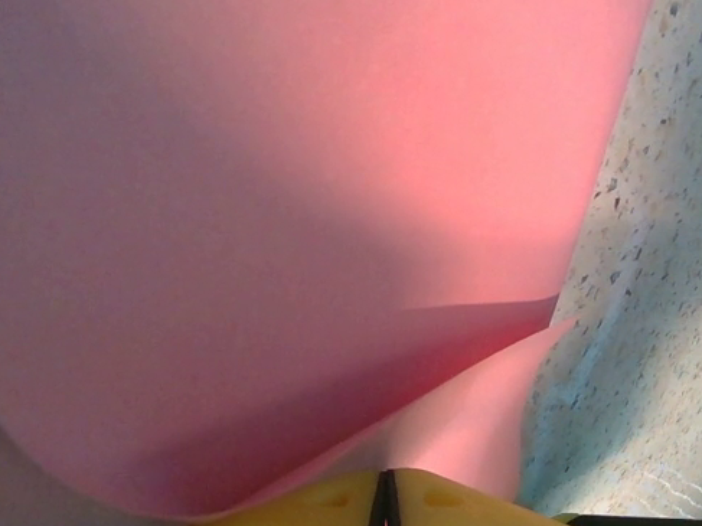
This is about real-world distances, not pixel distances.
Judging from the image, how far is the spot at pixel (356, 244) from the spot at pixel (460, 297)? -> 0.026 metres
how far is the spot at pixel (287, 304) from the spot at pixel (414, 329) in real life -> 0.024 metres
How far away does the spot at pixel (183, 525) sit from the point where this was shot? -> 0.068 metres
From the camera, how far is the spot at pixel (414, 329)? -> 0.083 metres
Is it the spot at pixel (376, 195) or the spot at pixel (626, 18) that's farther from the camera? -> The spot at pixel (626, 18)
